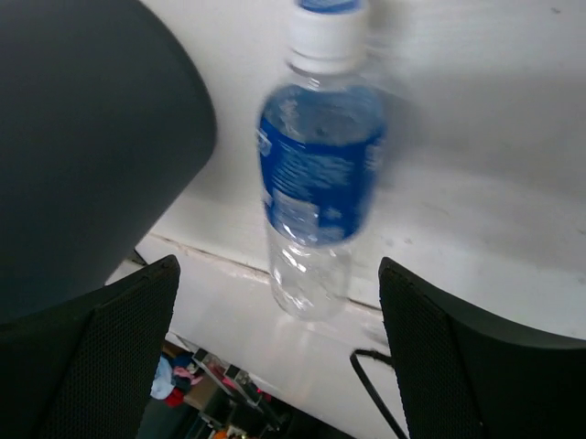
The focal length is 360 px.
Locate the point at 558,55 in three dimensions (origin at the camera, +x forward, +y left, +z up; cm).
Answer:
(13.6, -10.2, 6.5)

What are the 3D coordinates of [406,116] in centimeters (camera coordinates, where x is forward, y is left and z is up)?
(18.6, -5.9, 5.6)

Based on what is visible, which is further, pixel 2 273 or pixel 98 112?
pixel 98 112

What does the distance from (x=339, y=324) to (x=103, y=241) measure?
0.28 meters

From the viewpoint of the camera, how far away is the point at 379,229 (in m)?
0.26

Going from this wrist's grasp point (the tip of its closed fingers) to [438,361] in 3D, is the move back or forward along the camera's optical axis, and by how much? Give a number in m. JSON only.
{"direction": "back", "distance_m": 0.062}

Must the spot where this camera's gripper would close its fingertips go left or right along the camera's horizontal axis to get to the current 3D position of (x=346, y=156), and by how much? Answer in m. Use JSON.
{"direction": "right", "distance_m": 0.029}

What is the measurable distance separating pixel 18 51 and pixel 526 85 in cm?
21.9

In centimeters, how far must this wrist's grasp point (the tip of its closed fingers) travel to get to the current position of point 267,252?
22.5

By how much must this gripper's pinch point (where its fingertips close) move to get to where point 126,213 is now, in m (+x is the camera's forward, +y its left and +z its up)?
(0.044, 0.084, 0.023)

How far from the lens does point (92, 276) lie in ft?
0.61

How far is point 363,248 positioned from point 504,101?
153 mm

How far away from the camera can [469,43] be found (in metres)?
0.15

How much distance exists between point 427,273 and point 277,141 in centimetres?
17.1

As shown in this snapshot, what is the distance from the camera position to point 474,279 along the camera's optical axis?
9.76 inches

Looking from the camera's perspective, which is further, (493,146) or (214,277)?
(214,277)

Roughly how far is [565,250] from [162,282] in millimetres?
209

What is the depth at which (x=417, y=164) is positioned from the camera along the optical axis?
203 millimetres

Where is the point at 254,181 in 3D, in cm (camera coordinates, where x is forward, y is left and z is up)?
(29.3, 3.2, 3.5)

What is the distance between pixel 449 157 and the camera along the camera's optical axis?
0.19 meters

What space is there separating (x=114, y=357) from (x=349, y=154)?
0.11m

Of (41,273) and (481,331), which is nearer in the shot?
(481,331)

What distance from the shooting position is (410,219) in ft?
0.78

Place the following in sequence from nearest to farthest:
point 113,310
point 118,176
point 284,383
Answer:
point 113,310, point 118,176, point 284,383

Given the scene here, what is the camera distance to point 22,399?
0.06 meters

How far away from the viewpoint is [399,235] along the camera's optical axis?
0.829ft

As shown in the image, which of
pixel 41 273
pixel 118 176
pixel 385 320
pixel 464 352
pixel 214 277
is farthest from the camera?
pixel 214 277
